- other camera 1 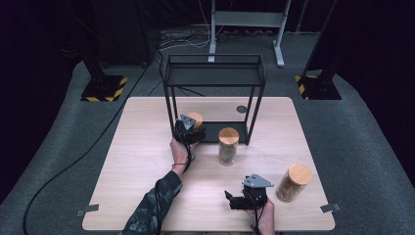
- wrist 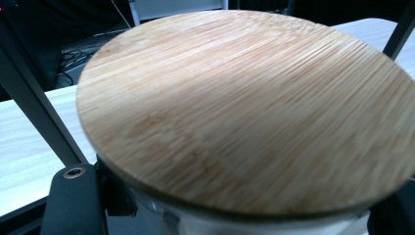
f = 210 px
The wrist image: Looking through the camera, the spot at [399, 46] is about 19.4 centimeters away.
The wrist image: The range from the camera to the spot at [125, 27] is 186.1 centimeters.
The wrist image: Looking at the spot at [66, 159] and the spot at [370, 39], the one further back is the spot at [370, 39].
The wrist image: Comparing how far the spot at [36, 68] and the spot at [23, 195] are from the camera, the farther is the spot at [36, 68].
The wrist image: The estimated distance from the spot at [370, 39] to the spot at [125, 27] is 192.5 centimeters.
